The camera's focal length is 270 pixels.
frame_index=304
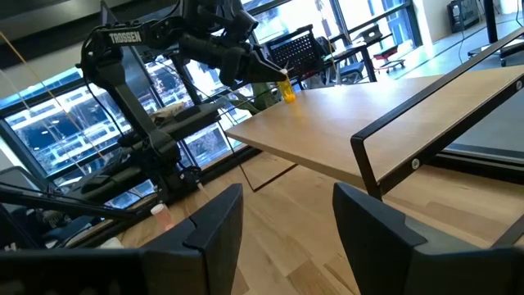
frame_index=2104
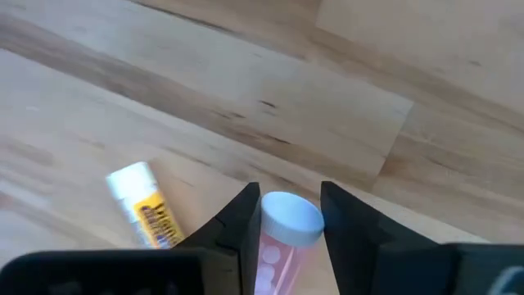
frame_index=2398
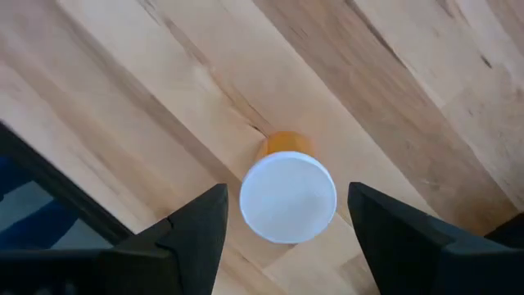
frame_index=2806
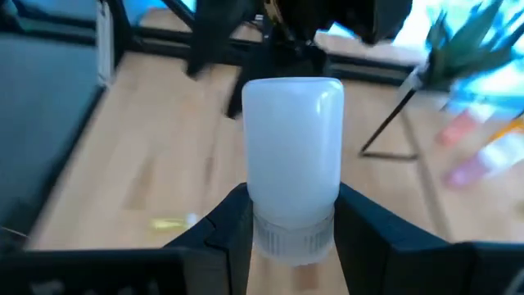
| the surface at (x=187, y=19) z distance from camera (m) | 0.5 |
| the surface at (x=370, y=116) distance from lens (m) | 0.6 |
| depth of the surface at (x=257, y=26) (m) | 0.7 |
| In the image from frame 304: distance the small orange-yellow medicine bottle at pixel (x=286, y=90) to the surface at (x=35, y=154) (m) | 3.1 |
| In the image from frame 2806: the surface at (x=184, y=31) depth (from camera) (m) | 0.6 |
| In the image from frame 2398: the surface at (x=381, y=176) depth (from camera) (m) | 0.2 |
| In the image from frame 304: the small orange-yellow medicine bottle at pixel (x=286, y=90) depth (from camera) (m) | 0.5 |
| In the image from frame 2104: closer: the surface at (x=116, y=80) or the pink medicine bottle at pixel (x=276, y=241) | pink medicine bottle at pixel (x=276, y=241) |
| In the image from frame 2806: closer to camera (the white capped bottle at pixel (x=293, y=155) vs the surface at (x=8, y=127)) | white capped bottle at pixel (x=293, y=155) |
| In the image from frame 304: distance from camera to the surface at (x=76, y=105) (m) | 2.7 |
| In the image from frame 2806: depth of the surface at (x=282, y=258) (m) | 0.1 |
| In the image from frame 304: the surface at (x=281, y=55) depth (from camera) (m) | 2.4 |
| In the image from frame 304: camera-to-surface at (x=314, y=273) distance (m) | 0.3 |
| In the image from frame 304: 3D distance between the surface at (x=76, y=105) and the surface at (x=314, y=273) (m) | 3.1 |
